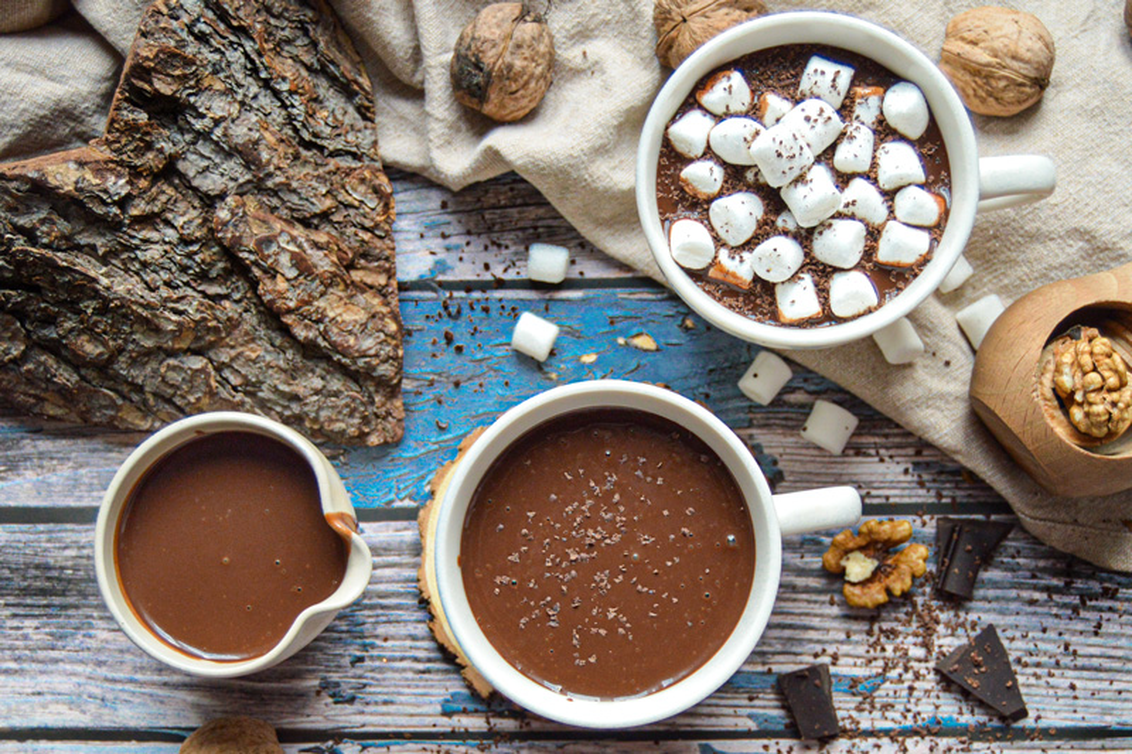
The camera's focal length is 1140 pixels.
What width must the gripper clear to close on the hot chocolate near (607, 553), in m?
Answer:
0.092
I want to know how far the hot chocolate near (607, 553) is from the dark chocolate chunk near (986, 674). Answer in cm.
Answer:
15.7
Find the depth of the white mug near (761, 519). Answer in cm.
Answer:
35.4
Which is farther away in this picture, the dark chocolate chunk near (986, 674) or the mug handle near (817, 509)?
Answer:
dark chocolate chunk
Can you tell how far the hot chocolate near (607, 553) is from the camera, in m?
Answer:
0.360
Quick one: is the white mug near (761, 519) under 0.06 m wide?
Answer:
no
